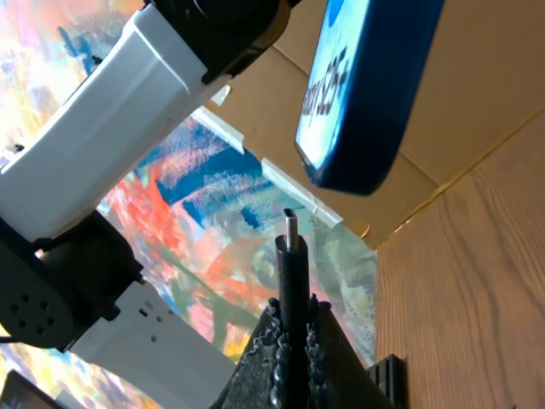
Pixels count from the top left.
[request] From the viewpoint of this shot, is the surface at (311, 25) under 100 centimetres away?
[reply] Yep.
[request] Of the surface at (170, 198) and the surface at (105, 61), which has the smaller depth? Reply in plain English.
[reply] The surface at (105, 61), it seems.
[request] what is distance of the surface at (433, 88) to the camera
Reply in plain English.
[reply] It's 67.5 centimetres away.
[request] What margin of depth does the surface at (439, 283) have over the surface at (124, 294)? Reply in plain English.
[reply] Estimated 25.3 centimetres.
